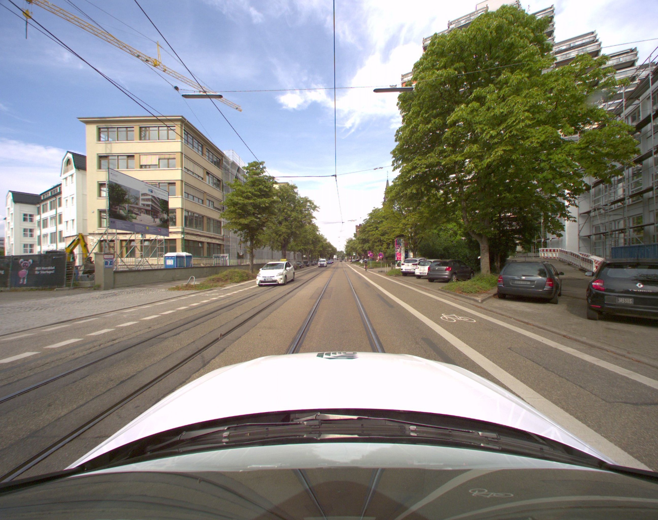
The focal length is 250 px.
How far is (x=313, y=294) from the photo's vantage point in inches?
431

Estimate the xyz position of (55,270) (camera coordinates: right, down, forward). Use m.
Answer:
(-15.13, 0.62, 13.41)

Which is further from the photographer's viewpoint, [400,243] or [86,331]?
[400,243]

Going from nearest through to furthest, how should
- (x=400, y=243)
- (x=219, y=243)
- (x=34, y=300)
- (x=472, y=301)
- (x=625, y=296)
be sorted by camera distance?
1. (x=625, y=296)
2. (x=472, y=301)
3. (x=34, y=300)
4. (x=400, y=243)
5. (x=219, y=243)

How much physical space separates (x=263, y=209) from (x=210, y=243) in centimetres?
2143

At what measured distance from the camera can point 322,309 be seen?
749 cm

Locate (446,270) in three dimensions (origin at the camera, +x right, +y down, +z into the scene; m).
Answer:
(6.85, 0.73, 14.90)

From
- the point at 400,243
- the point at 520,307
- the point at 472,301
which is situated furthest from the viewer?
the point at 400,243

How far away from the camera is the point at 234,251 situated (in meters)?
47.2

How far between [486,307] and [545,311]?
144cm

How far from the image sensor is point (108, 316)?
7.25 metres

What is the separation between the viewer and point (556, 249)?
22567 mm

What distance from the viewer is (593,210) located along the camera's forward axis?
2109 centimetres

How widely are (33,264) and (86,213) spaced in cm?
3939

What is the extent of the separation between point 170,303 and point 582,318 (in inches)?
517

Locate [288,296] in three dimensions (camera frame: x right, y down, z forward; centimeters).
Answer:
(-186, 156, 1018)

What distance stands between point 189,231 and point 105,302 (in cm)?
2857

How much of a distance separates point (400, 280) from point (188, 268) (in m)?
17.4

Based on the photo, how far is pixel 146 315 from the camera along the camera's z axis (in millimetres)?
7209

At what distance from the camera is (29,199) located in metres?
66.0

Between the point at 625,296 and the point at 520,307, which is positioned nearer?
the point at 625,296

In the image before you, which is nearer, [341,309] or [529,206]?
[341,309]

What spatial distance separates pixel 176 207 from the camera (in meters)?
33.8
